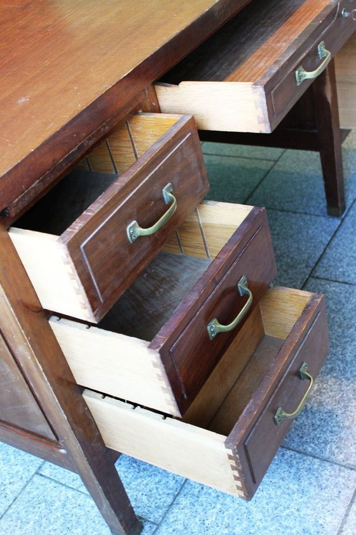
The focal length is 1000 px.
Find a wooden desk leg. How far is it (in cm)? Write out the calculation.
Position in the image: (329, 139)
Opposite edges: (329, 64), (335, 215)
Apparent span = sqrt((335 - 329)**2 + (215 - 64)**2) = 151 px
Real span ~ 42.0 cm
Depth = focal length * real span / apparent span = 1000 * 42.0 / 151 = 278.1 cm
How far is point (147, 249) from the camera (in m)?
1.85
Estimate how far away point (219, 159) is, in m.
3.44
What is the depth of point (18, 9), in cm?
223.2
